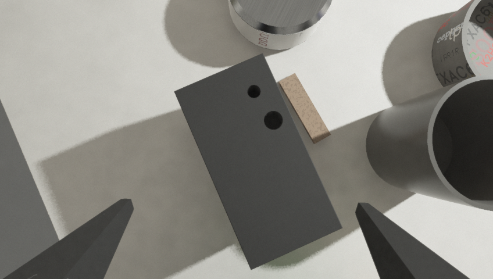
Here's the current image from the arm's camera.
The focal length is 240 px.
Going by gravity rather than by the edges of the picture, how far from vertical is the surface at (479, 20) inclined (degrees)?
90 deg
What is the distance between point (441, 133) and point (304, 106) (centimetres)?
12 centimeters
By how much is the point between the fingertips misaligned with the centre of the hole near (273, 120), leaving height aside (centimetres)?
5 centimeters
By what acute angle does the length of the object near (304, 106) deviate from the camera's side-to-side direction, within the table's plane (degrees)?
61 deg
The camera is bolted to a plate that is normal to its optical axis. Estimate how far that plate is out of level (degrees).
4 deg
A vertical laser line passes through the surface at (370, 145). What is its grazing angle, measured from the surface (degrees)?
3 deg
